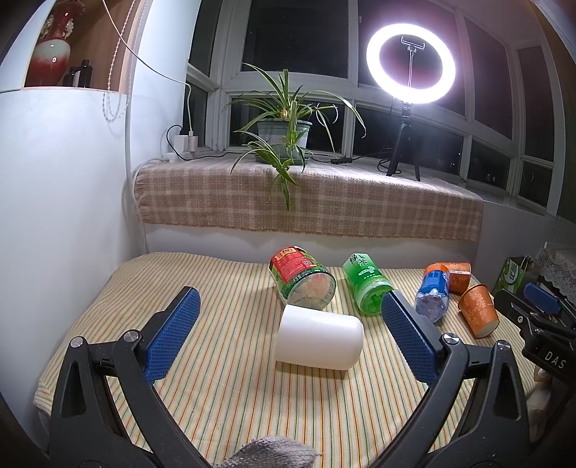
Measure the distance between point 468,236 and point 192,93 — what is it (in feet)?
3.806

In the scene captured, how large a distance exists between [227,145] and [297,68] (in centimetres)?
58.3

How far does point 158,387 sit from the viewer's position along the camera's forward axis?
17.6cm

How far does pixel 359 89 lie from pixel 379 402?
50.19 inches

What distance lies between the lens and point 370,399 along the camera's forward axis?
0.190m

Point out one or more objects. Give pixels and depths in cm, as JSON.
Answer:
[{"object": "blue bottle", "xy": [434, 292], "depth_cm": 29.5}, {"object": "striped cloth", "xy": [234, 396], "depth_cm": 19.2}, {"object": "white cup", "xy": [320, 336], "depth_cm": 22.0}, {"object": "green tea bottle", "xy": [365, 284], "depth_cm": 32.8}, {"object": "plaid-covered sill", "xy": [324, 201], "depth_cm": 45.6}]

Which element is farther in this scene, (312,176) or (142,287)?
(312,176)

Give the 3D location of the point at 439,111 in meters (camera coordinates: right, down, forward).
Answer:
(0.957, -0.739, 1.021)

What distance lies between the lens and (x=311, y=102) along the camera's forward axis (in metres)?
1.014

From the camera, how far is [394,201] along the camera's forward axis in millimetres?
453

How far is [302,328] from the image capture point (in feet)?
0.735

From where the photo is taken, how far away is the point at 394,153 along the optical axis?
51.7cm

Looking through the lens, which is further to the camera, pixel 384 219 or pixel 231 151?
pixel 231 151

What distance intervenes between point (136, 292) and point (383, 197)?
20.96 inches

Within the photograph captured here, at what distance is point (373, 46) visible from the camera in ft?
1.423

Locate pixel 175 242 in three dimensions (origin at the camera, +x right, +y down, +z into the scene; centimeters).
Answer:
(-27.8, 3.7, 49.5)

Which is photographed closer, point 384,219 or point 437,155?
point 384,219

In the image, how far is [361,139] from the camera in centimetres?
112.3
